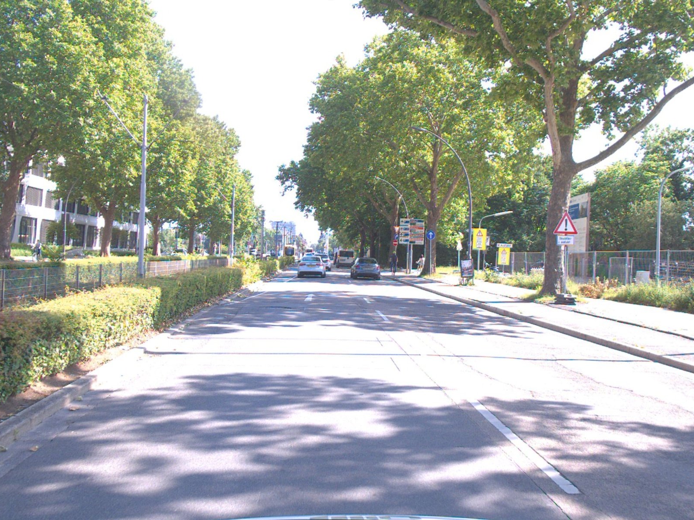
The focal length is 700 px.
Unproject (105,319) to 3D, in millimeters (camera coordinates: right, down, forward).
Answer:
(-3253, 760, 9331)

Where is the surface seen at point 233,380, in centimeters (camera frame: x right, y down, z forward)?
(-132, 133, 807)

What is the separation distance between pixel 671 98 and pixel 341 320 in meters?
15.3

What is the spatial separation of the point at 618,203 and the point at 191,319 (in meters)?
45.1

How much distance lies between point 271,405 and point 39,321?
2.49 metres

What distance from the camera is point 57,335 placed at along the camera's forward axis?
7.66 meters

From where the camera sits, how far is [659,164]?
5298 cm

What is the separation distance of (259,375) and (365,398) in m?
1.69

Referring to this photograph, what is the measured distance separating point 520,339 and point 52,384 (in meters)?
9.01

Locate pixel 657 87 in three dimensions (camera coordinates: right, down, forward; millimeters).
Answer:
(11195, -5939, 25511)

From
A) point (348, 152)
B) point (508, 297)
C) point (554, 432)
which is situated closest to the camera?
point (554, 432)

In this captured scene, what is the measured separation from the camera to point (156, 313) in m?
12.6

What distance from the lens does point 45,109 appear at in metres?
44.9

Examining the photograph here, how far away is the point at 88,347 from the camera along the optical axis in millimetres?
8686

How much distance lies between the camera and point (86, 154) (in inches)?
1838

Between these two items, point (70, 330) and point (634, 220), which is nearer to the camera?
point (70, 330)

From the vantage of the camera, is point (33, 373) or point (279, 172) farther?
point (279, 172)

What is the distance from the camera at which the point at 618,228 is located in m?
52.4

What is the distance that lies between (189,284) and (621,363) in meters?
9.32

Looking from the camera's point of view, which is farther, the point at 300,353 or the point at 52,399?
the point at 300,353

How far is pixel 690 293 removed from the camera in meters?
22.2

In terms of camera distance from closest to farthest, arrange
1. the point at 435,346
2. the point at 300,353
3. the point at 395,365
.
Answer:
the point at 395,365 → the point at 300,353 → the point at 435,346

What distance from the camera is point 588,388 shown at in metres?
8.58
